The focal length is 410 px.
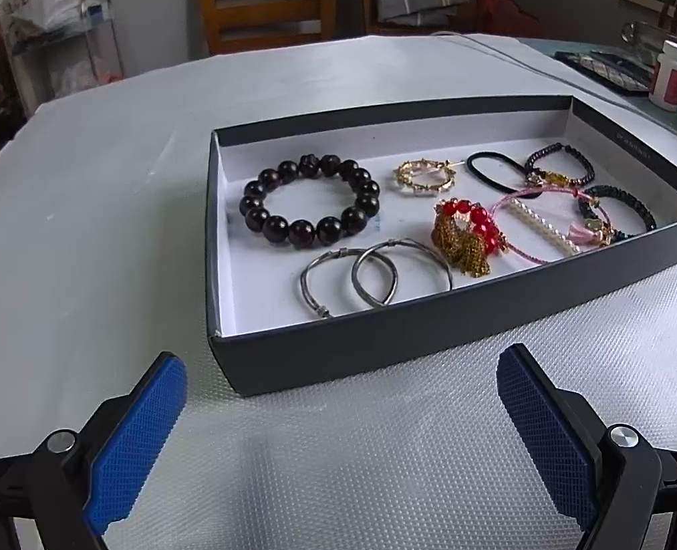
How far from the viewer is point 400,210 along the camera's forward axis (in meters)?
0.237

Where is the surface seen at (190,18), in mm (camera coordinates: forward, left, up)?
(1033, 467, 784)

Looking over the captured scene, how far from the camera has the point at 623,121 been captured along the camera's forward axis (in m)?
0.346

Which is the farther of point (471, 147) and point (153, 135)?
point (153, 135)

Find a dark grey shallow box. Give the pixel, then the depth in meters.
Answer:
(411,329), 0.149 meters

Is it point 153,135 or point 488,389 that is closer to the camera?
point 488,389

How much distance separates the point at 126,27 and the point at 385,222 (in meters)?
1.226

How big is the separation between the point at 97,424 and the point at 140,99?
0.464 m

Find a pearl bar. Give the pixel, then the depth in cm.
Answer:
(541,225), 21.9 cm

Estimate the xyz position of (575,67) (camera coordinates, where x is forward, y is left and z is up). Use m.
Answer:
(0.475, -0.351, 0.299)

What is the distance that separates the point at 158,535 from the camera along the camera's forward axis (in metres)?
0.116

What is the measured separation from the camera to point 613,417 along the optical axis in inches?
5.43

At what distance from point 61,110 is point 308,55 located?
0.352m

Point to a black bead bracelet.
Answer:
(311, 200)

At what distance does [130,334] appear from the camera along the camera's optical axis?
0.182 metres

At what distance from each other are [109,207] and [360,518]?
25.6 centimetres

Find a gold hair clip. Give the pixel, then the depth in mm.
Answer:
(424, 178), 259 mm

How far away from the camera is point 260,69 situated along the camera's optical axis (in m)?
0.462

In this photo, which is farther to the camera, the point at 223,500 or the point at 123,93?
the point at 123,93

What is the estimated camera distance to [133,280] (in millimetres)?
208

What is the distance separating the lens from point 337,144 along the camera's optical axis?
269mm

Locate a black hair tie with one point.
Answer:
[494,172]
